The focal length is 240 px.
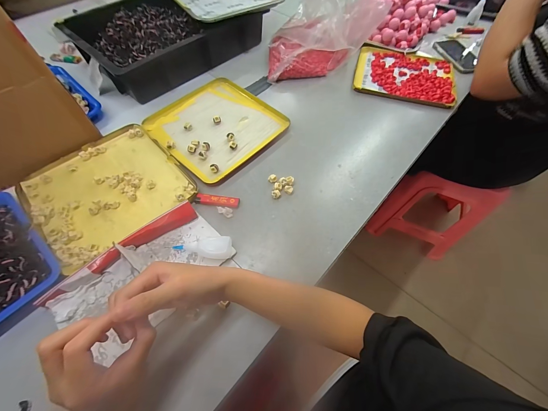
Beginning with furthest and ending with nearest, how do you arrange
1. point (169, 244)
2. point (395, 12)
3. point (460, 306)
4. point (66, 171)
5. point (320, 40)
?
1. point (460, 306)
2. point (395, 12)
3. point (320, 40)
4. point (66, 171)
5. point (169, 244)

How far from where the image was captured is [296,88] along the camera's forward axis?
0.606 meters

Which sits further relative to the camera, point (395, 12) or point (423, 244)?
point (423, 244)

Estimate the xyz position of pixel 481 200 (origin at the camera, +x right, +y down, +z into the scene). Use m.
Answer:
(0.748, -0.017, 0.850)

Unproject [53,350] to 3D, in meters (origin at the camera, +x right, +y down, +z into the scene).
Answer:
(-0.176, 0.116, 0.188)

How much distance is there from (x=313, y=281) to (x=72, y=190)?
0.452m

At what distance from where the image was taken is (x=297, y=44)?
1.985 ft

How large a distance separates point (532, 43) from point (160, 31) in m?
0.772

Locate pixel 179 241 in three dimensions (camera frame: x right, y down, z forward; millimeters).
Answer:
(-154, 59, 387)

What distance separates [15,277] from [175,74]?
487 millimetres

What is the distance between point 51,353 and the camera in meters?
0.188

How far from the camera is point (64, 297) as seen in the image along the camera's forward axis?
326 mm

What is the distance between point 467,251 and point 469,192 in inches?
15.14

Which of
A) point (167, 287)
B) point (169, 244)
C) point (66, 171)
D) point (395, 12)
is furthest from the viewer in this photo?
point (395, 12)

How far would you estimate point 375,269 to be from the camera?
3.869 feet

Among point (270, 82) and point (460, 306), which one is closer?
point (270, 82)

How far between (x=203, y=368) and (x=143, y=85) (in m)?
0.569

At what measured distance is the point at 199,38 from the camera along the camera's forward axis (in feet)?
1.785

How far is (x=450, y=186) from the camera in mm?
854

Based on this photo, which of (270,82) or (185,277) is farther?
(270,82)

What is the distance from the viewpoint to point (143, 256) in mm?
369

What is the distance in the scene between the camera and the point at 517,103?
58.1 centimetres

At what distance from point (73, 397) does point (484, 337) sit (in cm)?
136.1
